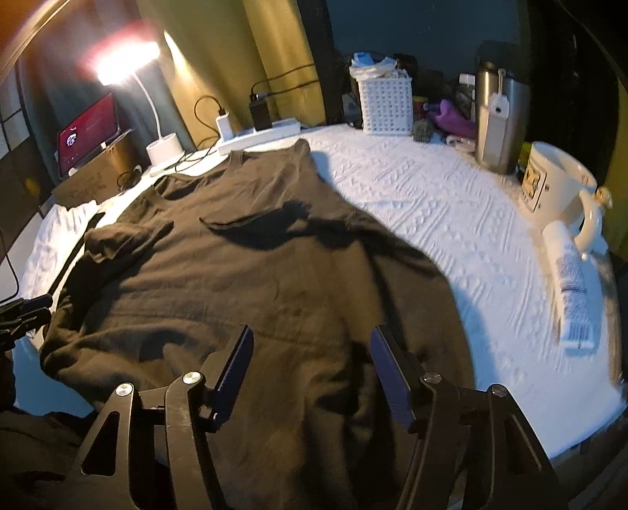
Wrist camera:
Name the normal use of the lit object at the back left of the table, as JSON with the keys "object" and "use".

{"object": "desk lamp", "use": "lighting up a work area"}

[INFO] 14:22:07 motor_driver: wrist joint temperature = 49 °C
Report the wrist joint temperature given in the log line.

The log line gives a wrist joint temperature of 49 °C.

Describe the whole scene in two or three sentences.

A dark brown garment is spread out on a table covered with a white textured cloth, with black gripper jaws in the foreground. A lit lamp, a screen and a power strip with plugs and cables sit toward the back left. A white basket, a metal tumbler, a mug and a white tube are along the right side.

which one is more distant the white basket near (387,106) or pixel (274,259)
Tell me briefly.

The white basket near (387,106).

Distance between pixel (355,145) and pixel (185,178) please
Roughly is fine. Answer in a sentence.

They're about 306mm apart.

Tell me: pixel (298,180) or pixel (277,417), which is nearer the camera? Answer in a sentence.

Pixel (277,417) is the nearer one.

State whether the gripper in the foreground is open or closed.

It is open.

